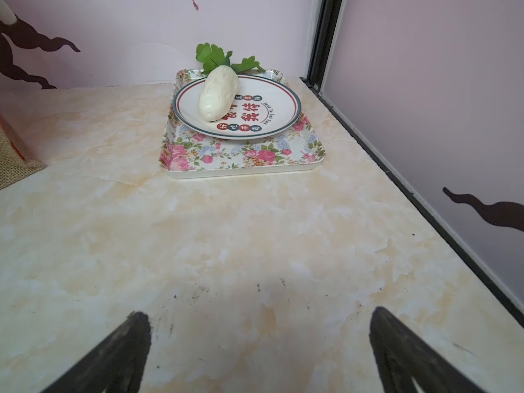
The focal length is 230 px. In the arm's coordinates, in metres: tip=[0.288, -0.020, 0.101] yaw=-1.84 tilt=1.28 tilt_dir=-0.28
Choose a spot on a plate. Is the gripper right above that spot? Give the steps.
Plate: at (269, 115)
Spot straight below the gripper: (255, 375)
Offset right in the image ≈ 0.014 m
Offset up in the image ≈ 0.324 m
Image right, in the arm's axes = (cos(yaw), sin(yaw)) = (cos(-1.84), sin(-1.84)) = (-0.266, -0.964)
Image up, in the arm's axes = (-sin(yaw), cos(yaw)) = (0.964, -0.266)
Move = offset right × image right + offset up × image up = 0.014 × (-0.266, -0.964) + 0.324 × (0.964, -0.266) = (0.309, -0.100) m
New position = tip + move = (0.288, -0.020) + (0.309, -0.100) = (0.597, -0.120) m
Distance to move = √(0.309² + (-0.100)²) = 0.325 m
Lined up (within 0.02 m)? 0.325 ≥ 0.02, so no
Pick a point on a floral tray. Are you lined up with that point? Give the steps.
Floral tray: at (242, 157)
Spot straight below the gripper: (255, 375)
Offset right in the image ≈ -0.024 m
Offset up in the image ≈ 0.228 m
Image right, in the arm's axes = (cos(yaw), sin(yaw)) = (cos(-1.84), sin(-1.84)) = (-0.266, -0.964)
Image up, in the arm's axes = (-sin(yaw), cos(yaw)) = (0.964, -0.266)
Move = offset right × image right + offset up × image up = -0.024 × (-0.266, -0.964) + 0.228 × (0.964, -0.266) = (0.226, -0.038) m
New position = tip + move = (0.288, -0.020) + (0.226, -0.038) = (0.514, -0.058) m
Distance to move = √(0.226² + (-0.038)²) = 0.229 m
Lined up (within 0.02 m)? 0.229 ≥ 0.02, so no
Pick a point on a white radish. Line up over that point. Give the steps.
White radish: at (217, 94)
Spot straight below the gripper: (255, 375)
Offset right in the image ≈ -0.064 m
Offset up in the image ≈ 0.297 m
Image right, in the arm's axes = (cos(yaw), sin(yaw)) = (cos(-1.84), sin(-1.84)) = (-0.266, -0.964)
Image up, in the arm's axes = (-sin(yaw), cos(yaw)) = (0.964, -0.266)
Move = offset right × image right + offset up × image up = -0.064 × (-0.266, -0.964) + 0.297 × (0.964, -0.266) = (0.303, -0.017) m
New position = tip + move = (0.288, -0.020) + (0.303, -0.017) = (0.591, -0.037) m
Distance to move = √(0.303² + (-0.017)²) = 0.303 m
Lined up before the move (within 0.02 m)? 0.303 ≥ 0.02, so no
